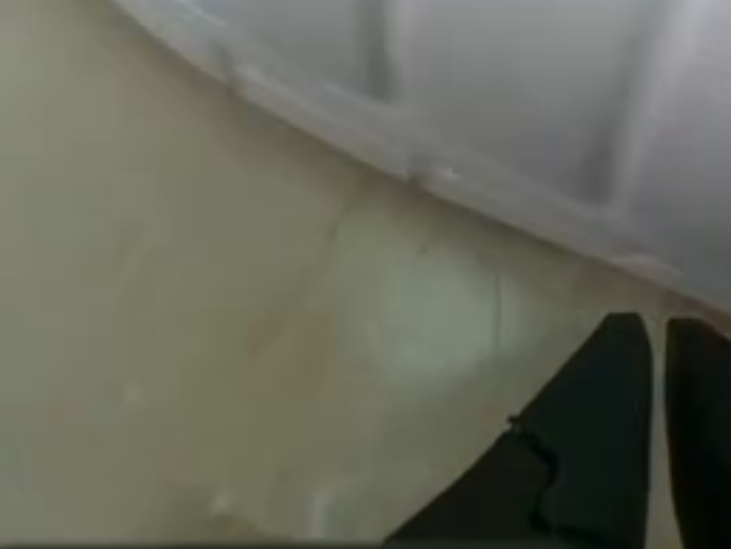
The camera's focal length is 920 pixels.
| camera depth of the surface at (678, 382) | 88 mm |
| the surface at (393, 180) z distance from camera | 116 mm |
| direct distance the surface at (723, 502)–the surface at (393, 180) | 58 mm |
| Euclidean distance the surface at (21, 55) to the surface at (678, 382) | 82 mm |
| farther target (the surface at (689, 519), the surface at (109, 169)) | the surface at (109, 169) |
